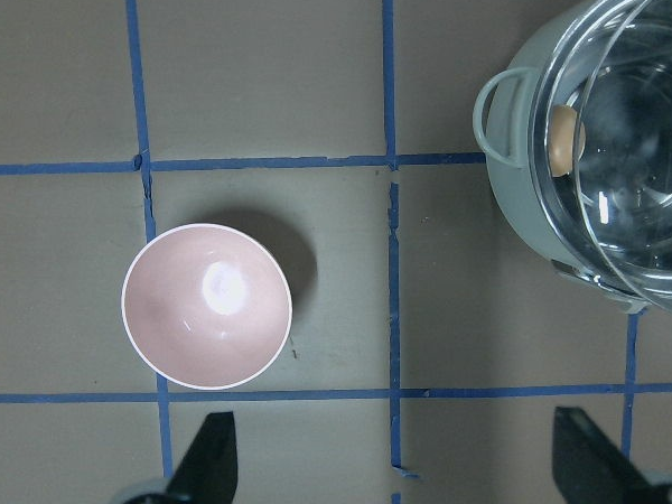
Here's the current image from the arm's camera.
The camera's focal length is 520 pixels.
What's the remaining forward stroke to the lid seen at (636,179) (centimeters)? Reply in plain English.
Along the tool axis, the lid seen at (636,179) sits beyond the tool tip by 31.8 centimeters.
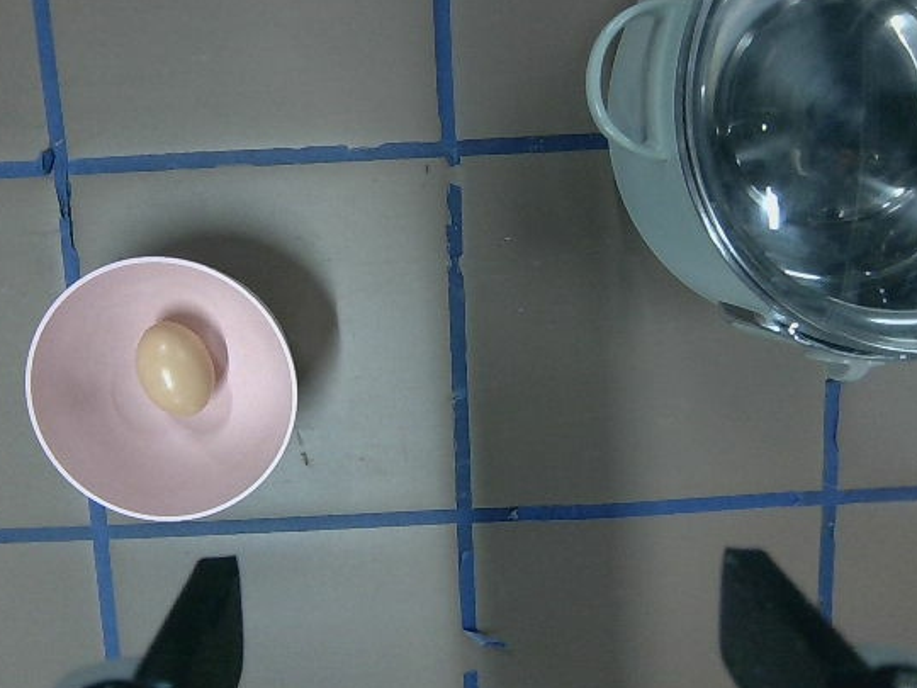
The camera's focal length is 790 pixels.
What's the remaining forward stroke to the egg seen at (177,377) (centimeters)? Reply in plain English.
Along the tool axis, the egg seen at (177,377) sits beyond the tool tip by 30.1 centimeters.
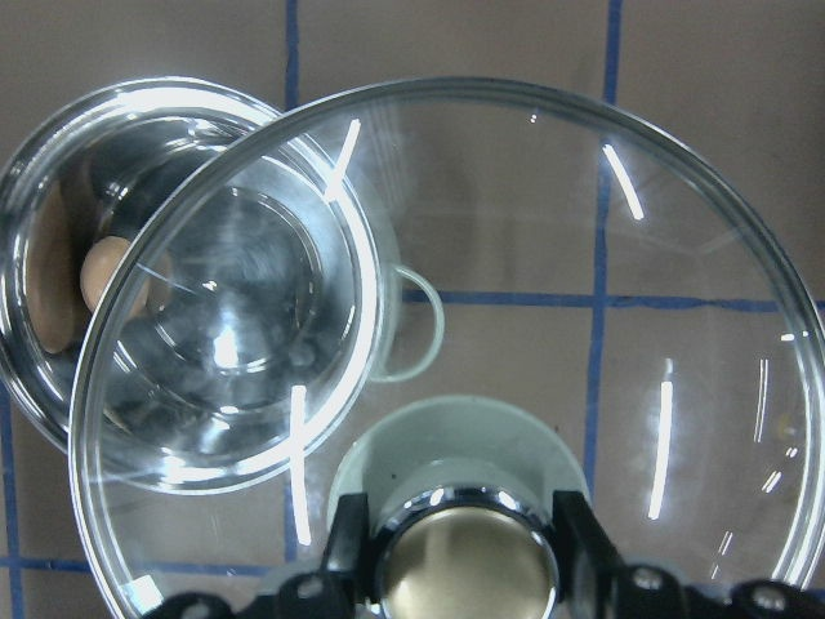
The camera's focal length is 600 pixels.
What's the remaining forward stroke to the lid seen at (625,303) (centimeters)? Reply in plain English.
Along the tool axis, the lid seen at (625,303) sits beyond the tool tip by 31.8 centimeters.
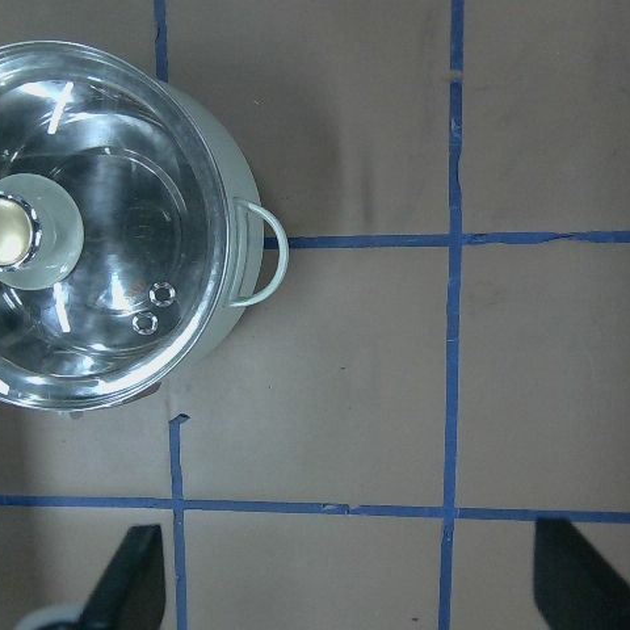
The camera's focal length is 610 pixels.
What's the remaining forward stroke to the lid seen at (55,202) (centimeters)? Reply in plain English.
Along the tool axis, the lid seen at (55,202) sits beyond the tool tip by 21.6 centimeters.
